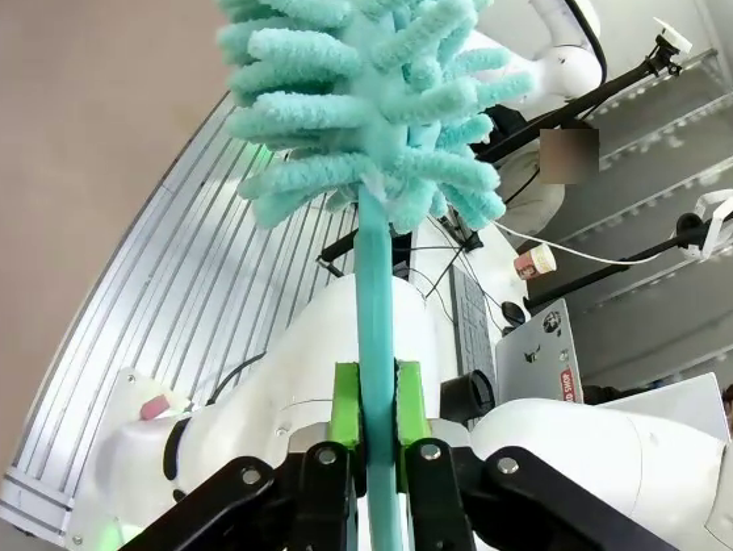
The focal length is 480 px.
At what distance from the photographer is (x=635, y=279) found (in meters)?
2.591

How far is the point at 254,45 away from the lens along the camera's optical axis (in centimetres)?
9.5

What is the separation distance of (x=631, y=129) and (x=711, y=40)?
1.184 metres

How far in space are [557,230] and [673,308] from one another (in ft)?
3.791

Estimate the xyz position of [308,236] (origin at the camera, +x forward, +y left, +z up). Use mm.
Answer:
(921, 114, 77)

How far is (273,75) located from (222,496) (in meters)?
0.094

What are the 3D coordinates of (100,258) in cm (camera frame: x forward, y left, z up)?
(42.0, 26.2, 1.7)

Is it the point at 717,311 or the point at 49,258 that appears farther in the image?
the point at 717,311

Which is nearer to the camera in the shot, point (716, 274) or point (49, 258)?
point (49, 258)

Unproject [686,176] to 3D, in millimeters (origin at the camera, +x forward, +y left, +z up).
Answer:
(2683, -2168, 675)

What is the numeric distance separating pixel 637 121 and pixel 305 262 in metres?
3.540

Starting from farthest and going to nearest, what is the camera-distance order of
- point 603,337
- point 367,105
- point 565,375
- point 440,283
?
point 603,337 → point 440,283 → point 565,375 → point 367,105

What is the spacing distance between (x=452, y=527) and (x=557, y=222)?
3568 mm

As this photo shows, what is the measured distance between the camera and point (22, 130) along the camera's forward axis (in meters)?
0.385

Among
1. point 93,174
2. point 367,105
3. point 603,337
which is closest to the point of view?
point 367,105

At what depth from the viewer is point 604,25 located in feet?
10.188

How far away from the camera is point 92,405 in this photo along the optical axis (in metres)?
0.487

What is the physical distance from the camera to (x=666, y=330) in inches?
89.84

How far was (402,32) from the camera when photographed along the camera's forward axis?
0.329ft

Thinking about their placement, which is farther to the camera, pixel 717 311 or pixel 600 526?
pixel 717 311

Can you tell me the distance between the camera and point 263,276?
0.786 meters

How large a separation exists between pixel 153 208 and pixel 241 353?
0.839 feet

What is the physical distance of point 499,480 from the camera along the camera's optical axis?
0.096 m
